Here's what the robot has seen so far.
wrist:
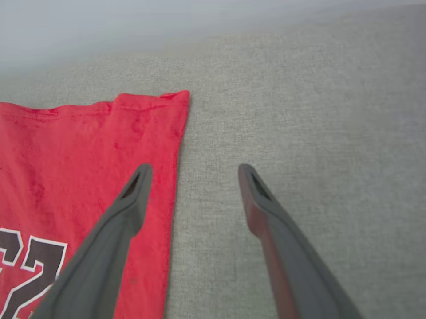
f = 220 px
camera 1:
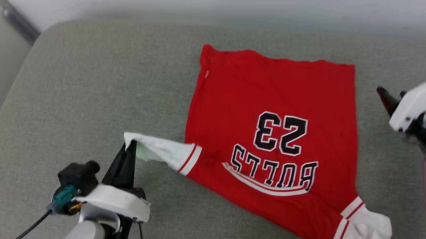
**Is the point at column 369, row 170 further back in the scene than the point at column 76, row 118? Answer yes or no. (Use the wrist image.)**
No.

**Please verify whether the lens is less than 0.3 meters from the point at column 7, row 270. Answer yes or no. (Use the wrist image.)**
Yes.

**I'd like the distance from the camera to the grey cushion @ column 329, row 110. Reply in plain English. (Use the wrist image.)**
It's about 0.191 meters away.

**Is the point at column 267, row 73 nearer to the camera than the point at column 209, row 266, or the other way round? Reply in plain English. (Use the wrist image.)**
The point at column 209, row 266 is nearer the lens.

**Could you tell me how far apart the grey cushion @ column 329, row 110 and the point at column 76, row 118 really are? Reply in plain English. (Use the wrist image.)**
~0.251 meters

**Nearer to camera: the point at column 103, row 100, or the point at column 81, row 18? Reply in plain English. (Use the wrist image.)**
The point at column 103, row 100 is closest.

